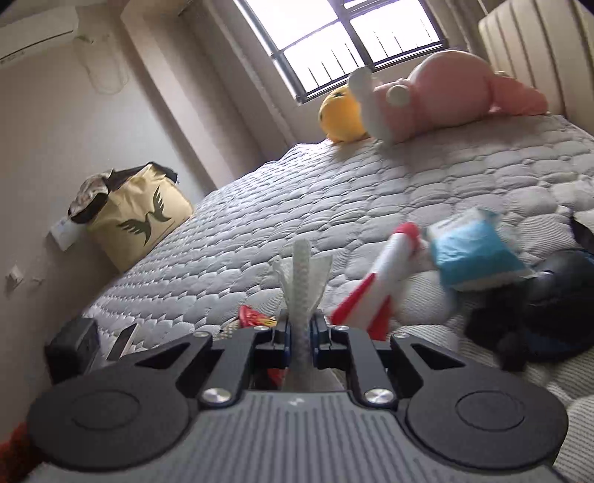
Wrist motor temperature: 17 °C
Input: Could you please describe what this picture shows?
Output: A gripper holds a piece of white, tissue-like material in front of a bed with a quilted grey cover, with plush toys, a bag and other items on it and a window behind.
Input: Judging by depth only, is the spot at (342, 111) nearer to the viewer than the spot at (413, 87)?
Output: No.
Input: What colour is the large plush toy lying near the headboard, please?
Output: Pink
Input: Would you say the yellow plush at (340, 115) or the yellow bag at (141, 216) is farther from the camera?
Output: yellow bag
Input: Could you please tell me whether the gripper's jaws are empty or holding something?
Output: Holding something
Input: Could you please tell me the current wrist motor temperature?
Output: The wrist motor temperature is 17 °C.
